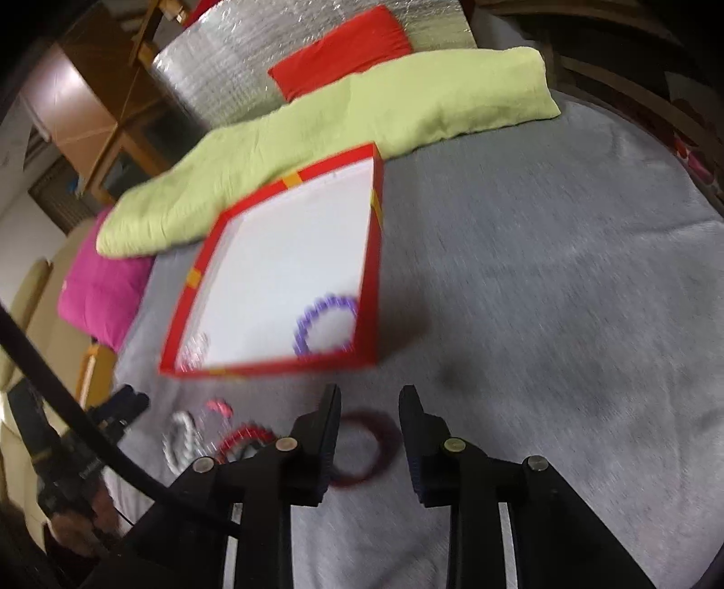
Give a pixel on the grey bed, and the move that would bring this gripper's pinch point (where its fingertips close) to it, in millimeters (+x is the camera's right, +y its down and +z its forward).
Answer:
(542, 295), offset (113, -52, 25)

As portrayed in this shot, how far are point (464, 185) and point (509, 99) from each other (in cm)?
15.8

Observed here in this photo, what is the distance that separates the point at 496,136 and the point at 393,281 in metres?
0.248

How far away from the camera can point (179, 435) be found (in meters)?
0.226

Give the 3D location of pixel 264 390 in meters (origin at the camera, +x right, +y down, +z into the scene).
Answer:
(-0.081, 0.057, 0.205)

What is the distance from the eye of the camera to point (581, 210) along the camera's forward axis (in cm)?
16.8

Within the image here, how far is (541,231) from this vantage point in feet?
0.579

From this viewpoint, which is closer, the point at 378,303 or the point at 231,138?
the point at 378,303

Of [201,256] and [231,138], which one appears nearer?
[201,256]

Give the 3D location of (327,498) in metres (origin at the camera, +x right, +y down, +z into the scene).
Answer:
(-0.024, 0.109, 0.143)

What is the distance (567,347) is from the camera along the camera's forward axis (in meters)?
0.132

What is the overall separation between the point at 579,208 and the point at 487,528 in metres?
0.241

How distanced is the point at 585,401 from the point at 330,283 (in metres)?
0.201

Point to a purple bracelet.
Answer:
(326, 329)

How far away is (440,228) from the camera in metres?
0.216

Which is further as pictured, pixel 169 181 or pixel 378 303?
pixel 169 181

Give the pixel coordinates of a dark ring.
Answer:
(368,446)

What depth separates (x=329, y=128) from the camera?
1.050 feet

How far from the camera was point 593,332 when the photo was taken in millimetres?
127

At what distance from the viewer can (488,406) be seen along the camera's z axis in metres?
0.136
